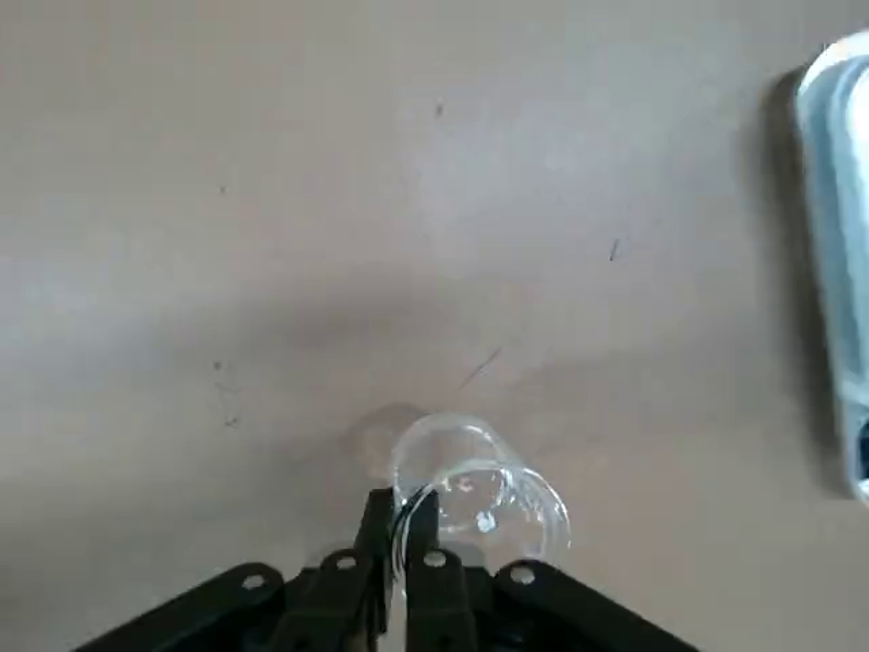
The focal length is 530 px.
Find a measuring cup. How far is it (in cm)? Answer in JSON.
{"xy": [523, 510], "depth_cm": 23.4}
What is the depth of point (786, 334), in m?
0.242
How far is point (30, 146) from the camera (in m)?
0.236
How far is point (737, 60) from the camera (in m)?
0.225
